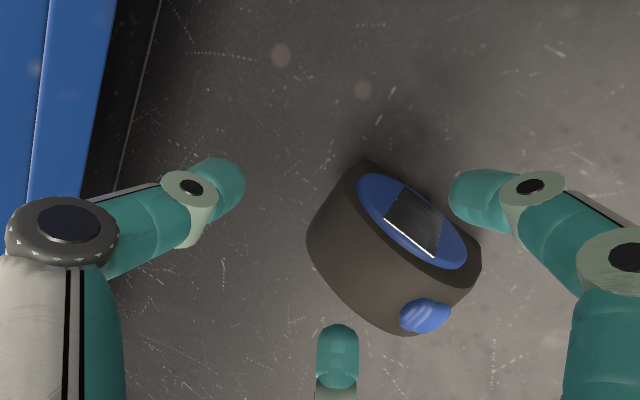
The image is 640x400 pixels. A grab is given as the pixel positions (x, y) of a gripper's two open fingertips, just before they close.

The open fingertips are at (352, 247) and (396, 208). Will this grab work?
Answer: No

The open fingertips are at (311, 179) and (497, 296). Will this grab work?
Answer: Yes

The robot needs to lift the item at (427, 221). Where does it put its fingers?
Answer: [[358, 317], [446, 167]]

